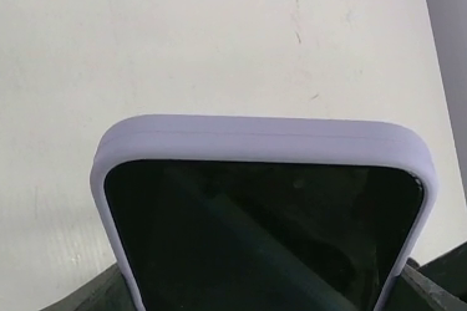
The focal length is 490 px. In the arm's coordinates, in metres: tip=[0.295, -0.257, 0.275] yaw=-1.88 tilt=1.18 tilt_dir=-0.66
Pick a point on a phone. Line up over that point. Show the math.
Phone: at (264, 233)
Going straight down, the gripper lands at: (262, 271)
Error right in the image ≈ -0.020 m
Error up in the image ≈ 0.008 m
Image right, in the arm's axes = (cos(yaw), sin(yaw)) = (cos(-1.88), sin(-1.88)) = (-0.304, -0.953)
Image up, in the arm's axes = (-sin(yaw), cos(yaw)) = (0.953, -0.304)
Move = error right × image right + error up × image up = -0.020 × (-0.304, -0.953) + 0.008 × (0.953, -0.304) = (0.014, 0.017) m
New position = tip + move = (0.295, -0.257) + (0.014, 0.017) = (0.309, -0.240) m
Distance to move = √(0.014² + 0.017²) = 0.022 m
Lined up already (within 0.02 m)? 0.022 ≥ 0.02, so no
